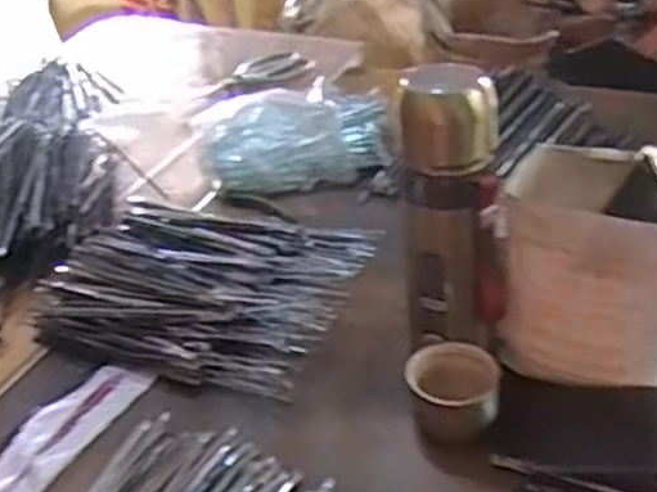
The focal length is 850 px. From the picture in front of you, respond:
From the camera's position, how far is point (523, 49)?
1427 mm

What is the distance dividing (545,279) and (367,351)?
0.174 m

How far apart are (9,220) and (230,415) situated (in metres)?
0.338

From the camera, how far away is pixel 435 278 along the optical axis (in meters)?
0.608

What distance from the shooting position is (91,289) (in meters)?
0.754

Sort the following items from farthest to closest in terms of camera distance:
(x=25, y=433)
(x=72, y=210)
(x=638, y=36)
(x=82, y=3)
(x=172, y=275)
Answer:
(x=82, y=3) > (x=638, y=36) > (x=72, y=210) > (x=172, y=275) > (x=25, y=433)

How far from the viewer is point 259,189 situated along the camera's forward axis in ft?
2.949

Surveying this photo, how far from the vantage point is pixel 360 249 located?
78.5cm

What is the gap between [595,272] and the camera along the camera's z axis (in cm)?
55.6

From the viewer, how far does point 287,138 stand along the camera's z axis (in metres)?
0.935

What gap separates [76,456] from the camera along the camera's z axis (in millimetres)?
631

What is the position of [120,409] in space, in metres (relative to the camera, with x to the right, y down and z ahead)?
(-0.164, 0.129, 0.670)

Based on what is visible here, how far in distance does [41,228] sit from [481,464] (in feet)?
1.592

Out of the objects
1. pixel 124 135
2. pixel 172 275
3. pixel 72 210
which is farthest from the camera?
pixel 124 135

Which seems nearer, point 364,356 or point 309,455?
point 309,455

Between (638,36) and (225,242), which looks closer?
(225,242)

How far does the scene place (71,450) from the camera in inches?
24.99

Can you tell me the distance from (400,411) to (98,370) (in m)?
0.252

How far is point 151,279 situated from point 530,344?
323 mm

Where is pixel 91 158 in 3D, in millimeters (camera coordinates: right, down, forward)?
(-266, -98, 960)

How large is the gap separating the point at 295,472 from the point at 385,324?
172 mm

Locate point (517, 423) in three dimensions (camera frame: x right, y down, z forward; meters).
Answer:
(0.145, 0.136, 0.653)

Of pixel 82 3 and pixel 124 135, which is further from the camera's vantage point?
pixel 82 3
